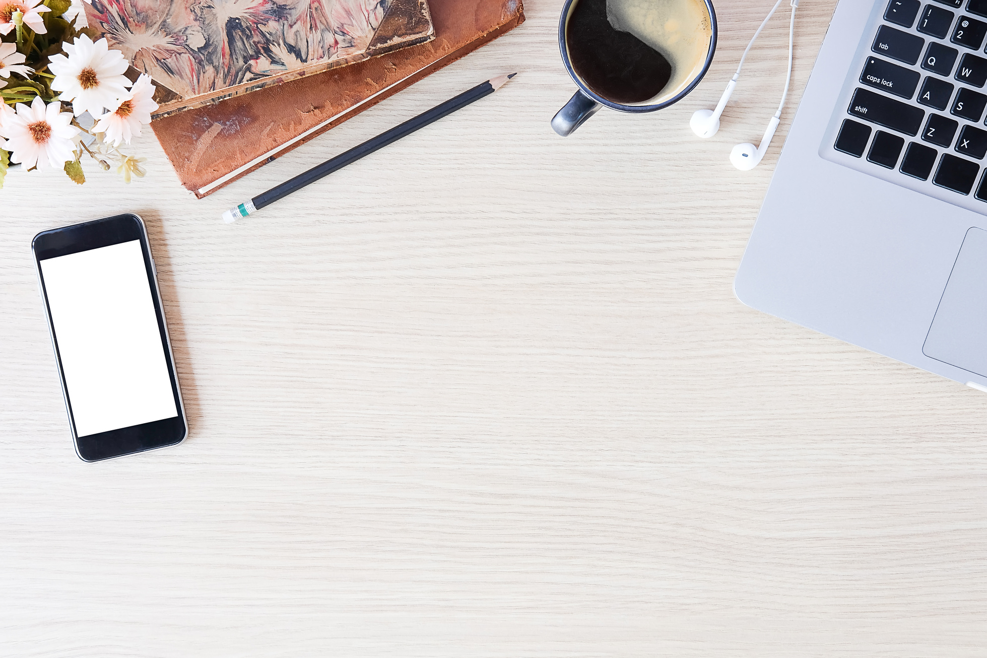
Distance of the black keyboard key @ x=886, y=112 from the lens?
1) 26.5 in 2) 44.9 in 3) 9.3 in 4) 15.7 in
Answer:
4
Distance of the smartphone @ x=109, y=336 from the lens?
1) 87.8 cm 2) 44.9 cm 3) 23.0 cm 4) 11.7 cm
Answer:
2
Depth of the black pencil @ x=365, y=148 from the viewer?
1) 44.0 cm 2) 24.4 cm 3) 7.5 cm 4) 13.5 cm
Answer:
1
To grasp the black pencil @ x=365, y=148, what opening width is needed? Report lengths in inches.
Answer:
0.3 in
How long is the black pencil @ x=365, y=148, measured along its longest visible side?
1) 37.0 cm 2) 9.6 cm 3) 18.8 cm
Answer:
3
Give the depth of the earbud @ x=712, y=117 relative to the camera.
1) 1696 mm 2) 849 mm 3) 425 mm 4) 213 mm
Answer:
3
